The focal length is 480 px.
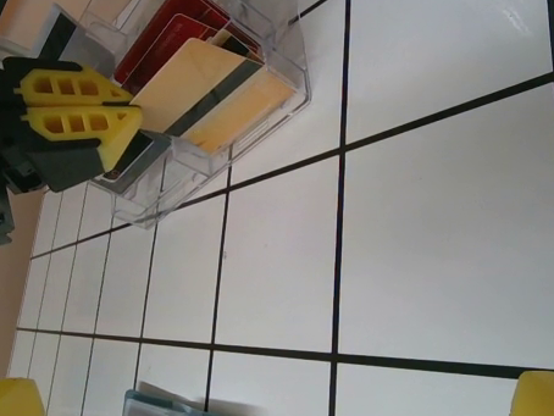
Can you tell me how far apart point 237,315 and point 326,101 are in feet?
0.424

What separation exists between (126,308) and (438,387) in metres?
0.287

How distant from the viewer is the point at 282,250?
10.19 inches

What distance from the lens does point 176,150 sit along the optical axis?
319mm

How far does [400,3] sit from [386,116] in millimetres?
58

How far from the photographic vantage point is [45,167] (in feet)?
0.819

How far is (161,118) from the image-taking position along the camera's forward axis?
0.955ft

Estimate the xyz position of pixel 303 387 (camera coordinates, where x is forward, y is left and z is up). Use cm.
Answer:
(22.3, -1.2, -8.4)

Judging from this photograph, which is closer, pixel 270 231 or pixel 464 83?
pixel 464 83

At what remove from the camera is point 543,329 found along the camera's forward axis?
151 millimetres

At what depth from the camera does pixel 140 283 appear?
1.259ft

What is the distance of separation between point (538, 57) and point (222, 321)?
0.678ft

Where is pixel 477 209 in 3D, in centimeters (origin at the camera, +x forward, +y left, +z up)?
(17.9, -7.4, -0.1)

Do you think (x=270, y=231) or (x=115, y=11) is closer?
(x=270, y=231)

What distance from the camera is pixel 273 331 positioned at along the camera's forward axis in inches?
9.78

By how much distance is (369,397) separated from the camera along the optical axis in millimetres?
194

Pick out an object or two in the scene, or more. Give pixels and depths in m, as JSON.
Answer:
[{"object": "tan-gold card", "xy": [205, 92], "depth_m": 0.276}]

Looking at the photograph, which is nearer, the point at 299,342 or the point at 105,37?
the point at 299,342
